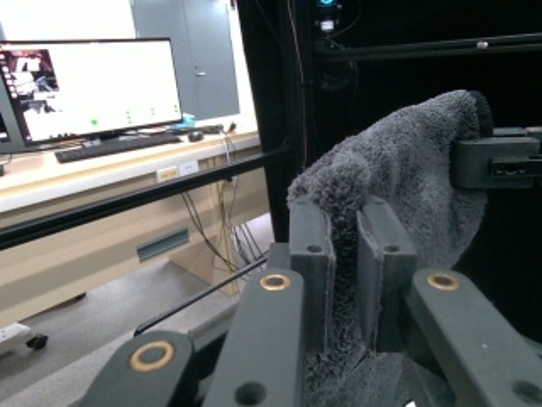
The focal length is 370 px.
Comparing how far the spot at 337,46 and the spot at 395,141 are from the camera, the nearer is the spot at 395,141.
Comparing the spot at 154,307 and the spot at 276,161, the smaller distance from the camera belongs to the spot at 276,161.
The depth at the spot at 5,102 is 1.40 m.
A straight line from the spot at 276,161 to the spot at 138,116 would be 0.69 m long.
